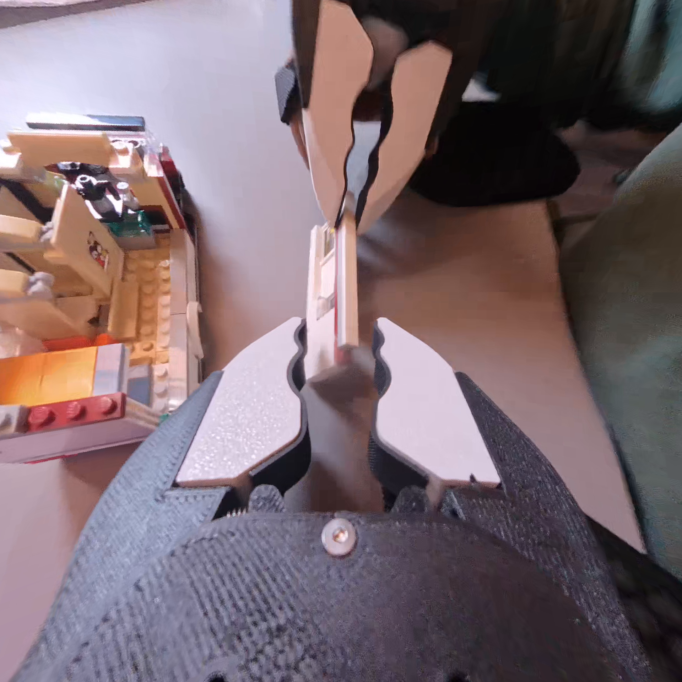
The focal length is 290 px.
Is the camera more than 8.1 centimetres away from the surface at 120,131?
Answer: Yes
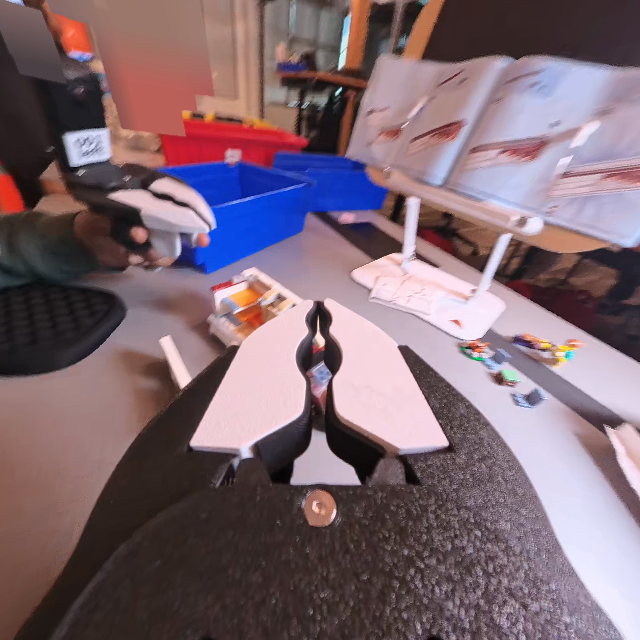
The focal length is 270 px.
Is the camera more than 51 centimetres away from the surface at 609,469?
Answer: No
